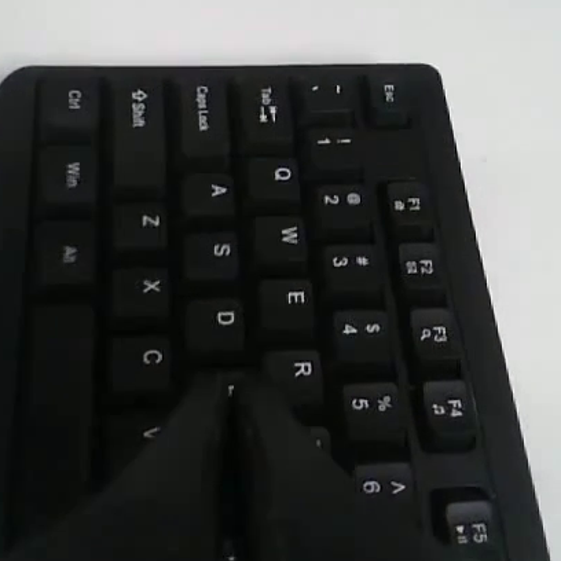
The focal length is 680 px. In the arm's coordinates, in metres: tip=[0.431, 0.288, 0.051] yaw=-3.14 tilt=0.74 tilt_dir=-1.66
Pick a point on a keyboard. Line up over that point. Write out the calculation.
Keyboard: at (175, 224)
Spot straight below the gripper: (202, 481)
Gap right in the picture ≈ -0.010 m
Gap up in the picture ≈ 0.065 m
Picture right, in the arm's axes = (cos(yaw), sin(yaw)) = (cos(-3.14), sin(-3.14)) = (-1.000, -0.002)
Picture up, in the arm's axes = (-sin(yaw), cos(yaw)) = (0.002, -1.000)
Move = gap right × picture right + gap up × picture up = -0.010 × (-1.000, -0.002) + 0.065 × (0.002, -1.000) = (0.010, -0.065) m
Goal = tip + move = (0.431, 0.288) + (0.010, -0.065) = (0.441, 0.223) m
Length of the move = √(0.010² + (-0.065)²) = 0.066 m
Lined up to begin with (within 0.02 m)? 0.066 ≥ 0.02, so no
